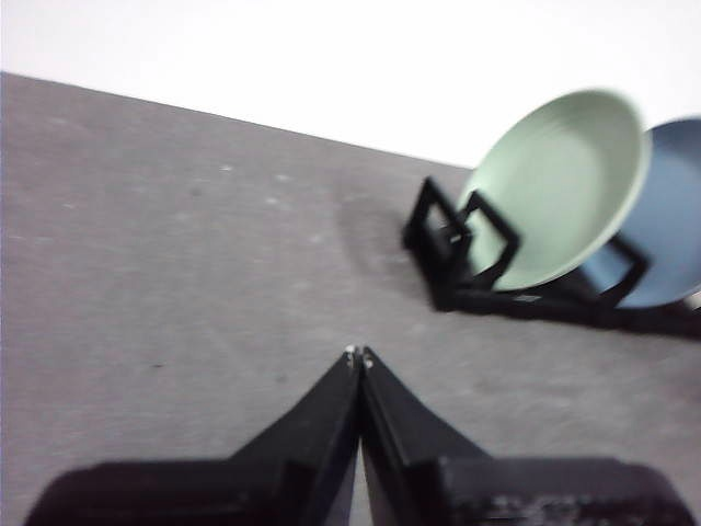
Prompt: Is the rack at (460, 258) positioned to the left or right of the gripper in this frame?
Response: Right

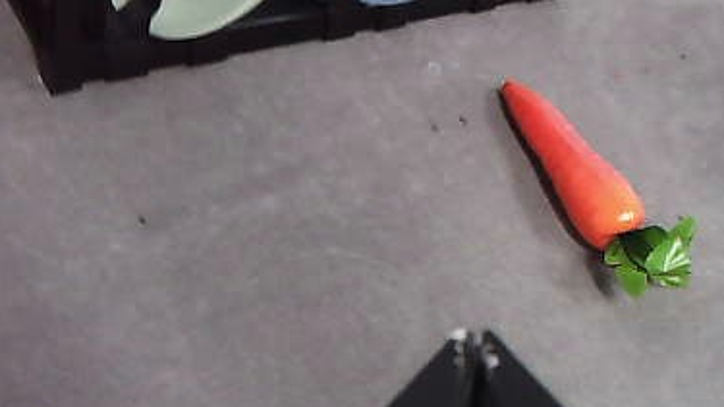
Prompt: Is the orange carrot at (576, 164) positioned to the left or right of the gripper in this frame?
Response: Right

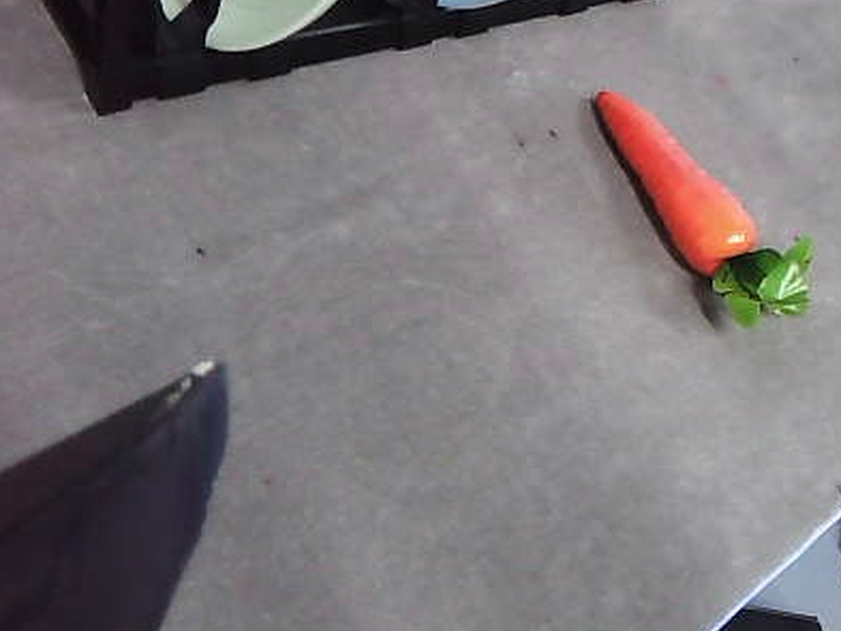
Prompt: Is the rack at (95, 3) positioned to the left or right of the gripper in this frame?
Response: Left

